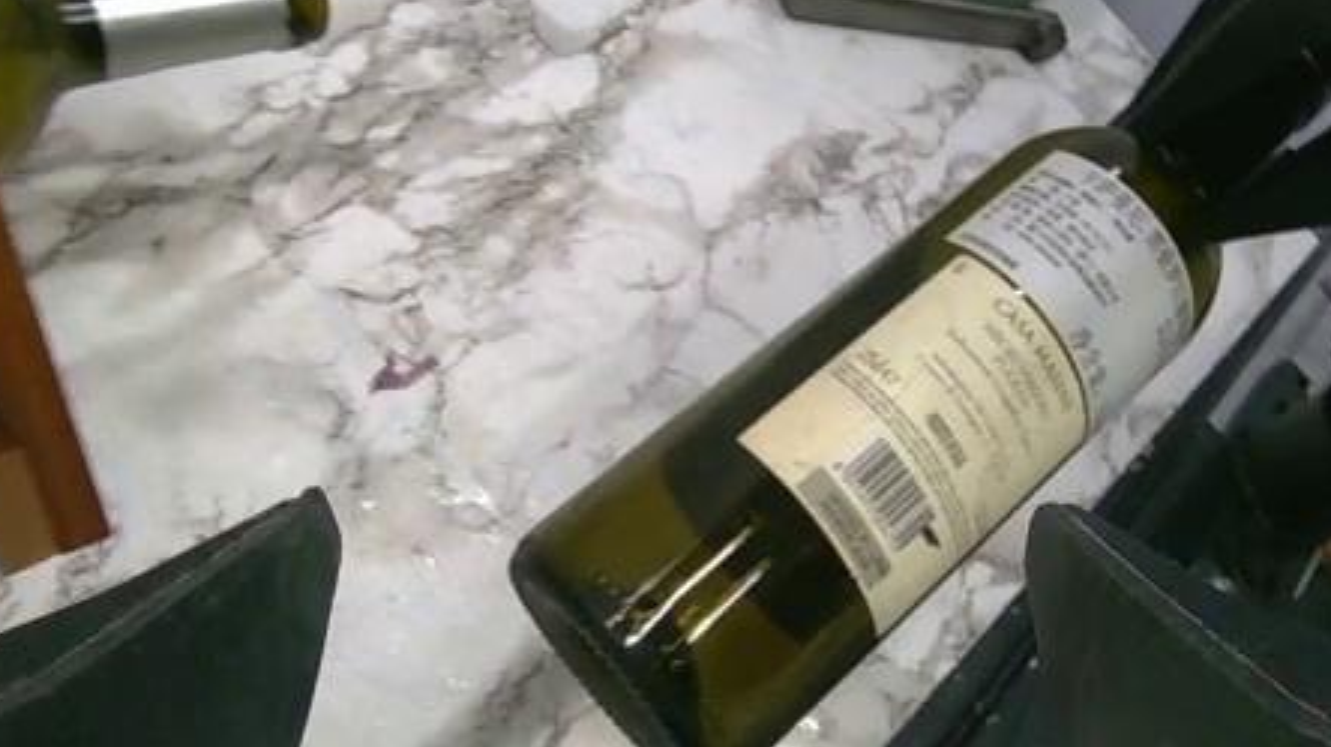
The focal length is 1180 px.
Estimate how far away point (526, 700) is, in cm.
37.2
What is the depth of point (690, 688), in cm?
24.7
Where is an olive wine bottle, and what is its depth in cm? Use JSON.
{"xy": [40, 37], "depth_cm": 30.2}
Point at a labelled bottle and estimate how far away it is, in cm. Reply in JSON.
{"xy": [717, 577], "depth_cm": 25.1}
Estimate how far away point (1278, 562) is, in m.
0.575
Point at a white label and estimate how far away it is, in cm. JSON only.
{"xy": [951, 409], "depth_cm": 27.3}
